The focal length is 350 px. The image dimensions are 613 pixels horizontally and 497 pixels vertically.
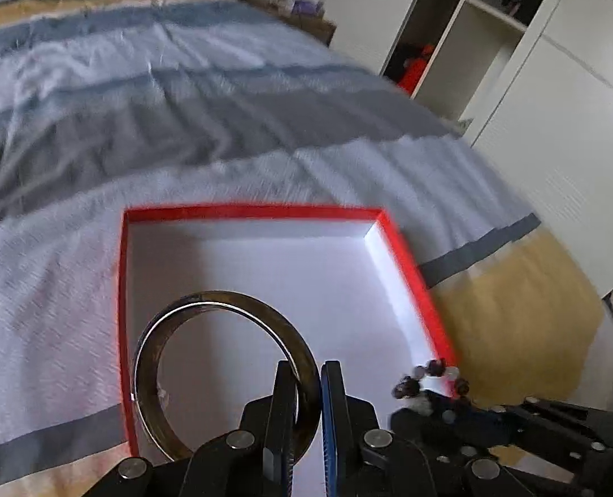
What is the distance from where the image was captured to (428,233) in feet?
1.13

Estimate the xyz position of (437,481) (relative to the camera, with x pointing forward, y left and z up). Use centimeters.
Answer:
(6.0, -2.9, -5.0)

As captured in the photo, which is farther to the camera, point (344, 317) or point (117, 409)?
point (344, 317)

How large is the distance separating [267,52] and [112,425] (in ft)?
2.18

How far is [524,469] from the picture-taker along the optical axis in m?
0.20

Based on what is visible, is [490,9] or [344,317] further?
[490,9]

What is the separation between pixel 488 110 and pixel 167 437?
134.0 cm

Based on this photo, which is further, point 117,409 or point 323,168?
point 323,168

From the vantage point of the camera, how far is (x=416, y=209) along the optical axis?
36.6cm

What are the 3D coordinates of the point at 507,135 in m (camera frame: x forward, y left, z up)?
(1.051, -0.712, 0.422)

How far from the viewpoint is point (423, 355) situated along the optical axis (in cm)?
24.3

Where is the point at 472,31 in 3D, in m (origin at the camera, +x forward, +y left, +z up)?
(1.199, -0.721, 0.983)

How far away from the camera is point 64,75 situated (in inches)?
15.83

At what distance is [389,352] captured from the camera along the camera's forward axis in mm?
248

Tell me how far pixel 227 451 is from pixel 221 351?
0.15m

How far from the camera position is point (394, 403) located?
22.0cm

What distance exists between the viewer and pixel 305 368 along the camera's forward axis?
4.14 inches

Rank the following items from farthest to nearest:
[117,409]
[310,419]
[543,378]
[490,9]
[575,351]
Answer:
1. [490,9]
2. [575,351]
3. [543,378]
4. [117,409]
5. [310,419]

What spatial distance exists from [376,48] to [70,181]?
150.8 cm

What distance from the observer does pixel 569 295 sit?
375 mm

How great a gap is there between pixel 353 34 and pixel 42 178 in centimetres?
162.8

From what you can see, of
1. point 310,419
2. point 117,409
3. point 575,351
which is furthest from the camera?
point 575,351

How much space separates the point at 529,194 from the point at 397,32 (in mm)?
871
